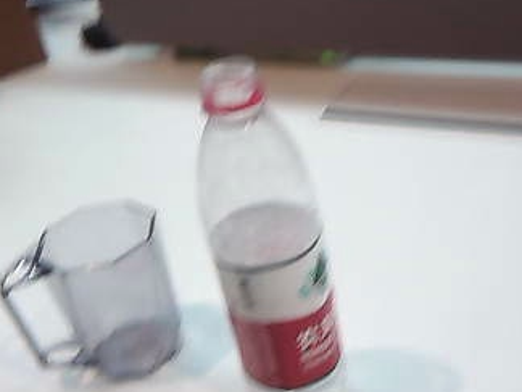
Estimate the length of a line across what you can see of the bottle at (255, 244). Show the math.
Actual size ≈ 6.0 cm
Endpoints: (212, 256), (321, 226)
Size in pixels = √((321 - 212)² + (256 - 226)²) = 113 px
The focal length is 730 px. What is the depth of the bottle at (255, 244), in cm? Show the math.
Distance from the camera = focal length · actual size / size in pixels = 730 · 6.0 / 113 = 38.8 cm
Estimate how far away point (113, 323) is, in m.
0.468
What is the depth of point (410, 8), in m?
0.841
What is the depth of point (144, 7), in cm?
102.7
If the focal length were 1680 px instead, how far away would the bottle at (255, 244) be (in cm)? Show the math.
Distance from the camera = focal length · actual size / size in pixels = 1680 · 6.0 / 113 = 89.2 cm
